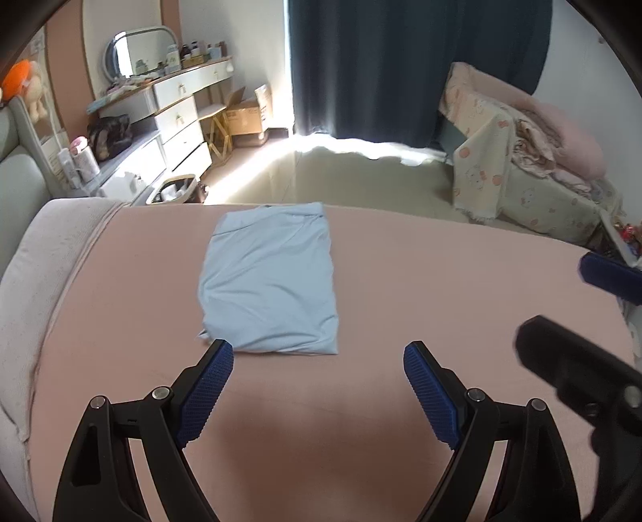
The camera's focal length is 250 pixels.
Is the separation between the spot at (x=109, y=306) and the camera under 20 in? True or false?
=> True.
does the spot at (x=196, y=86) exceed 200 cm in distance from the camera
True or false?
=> False.
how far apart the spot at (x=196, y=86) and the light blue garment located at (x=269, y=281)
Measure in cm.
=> The distance is about 127.8 cm.
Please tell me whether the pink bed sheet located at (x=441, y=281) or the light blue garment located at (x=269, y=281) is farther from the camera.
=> Farther: the pink bed sheet
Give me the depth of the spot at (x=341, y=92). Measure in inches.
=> 48.6 in, roughly.
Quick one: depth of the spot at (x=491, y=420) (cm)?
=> It's about 5.4 cm away.
